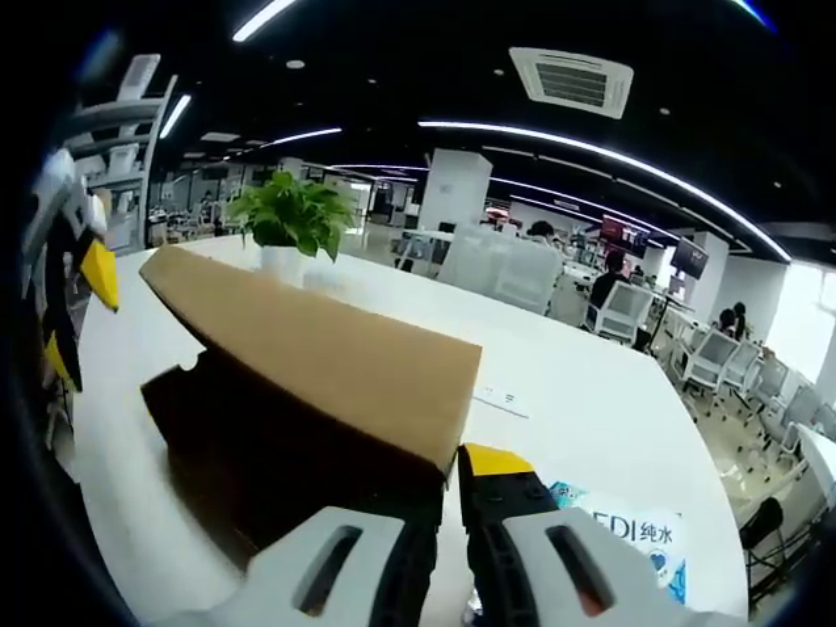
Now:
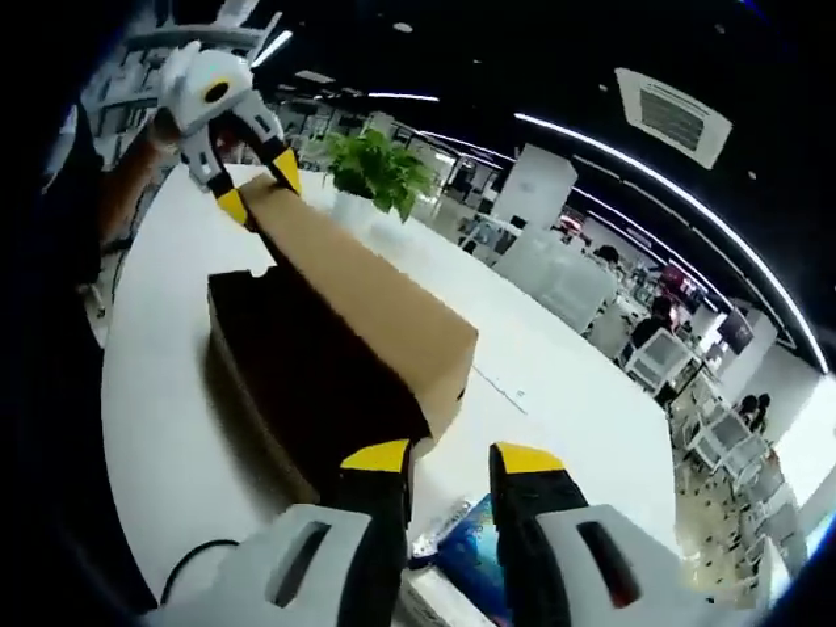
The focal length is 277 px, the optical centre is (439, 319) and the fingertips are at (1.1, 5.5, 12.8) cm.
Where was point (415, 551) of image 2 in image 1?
[466, 617]
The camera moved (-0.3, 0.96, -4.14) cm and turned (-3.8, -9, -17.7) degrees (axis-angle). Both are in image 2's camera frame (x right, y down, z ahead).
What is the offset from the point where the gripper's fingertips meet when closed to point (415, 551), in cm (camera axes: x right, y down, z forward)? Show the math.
Match in image 1: (466, 617)
Lens distortion: too large to triangulate
Estimated depth ≈ 19.1 cm
Right of the camera ≈ -2.3 cm
Down from the camera ≈ 21.9 cm
From the fingertips = (right, down, depth) − fingertips = (-2.3, 21.9, 19.1) − (1.1, 5.5, 12.8) = (-3.4, 16.4, 6.3) cm
Between the fingers? no
